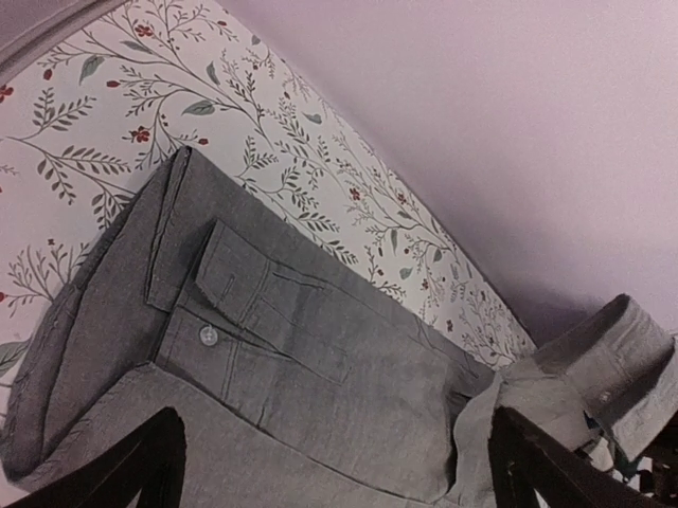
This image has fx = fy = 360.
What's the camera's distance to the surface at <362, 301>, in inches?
12.5
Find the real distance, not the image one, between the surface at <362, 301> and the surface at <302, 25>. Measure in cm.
29.6
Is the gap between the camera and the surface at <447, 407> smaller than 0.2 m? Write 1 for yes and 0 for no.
0
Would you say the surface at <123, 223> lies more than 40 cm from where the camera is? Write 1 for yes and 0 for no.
0
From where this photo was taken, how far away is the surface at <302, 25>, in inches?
13.4
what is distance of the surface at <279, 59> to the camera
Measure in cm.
35.0
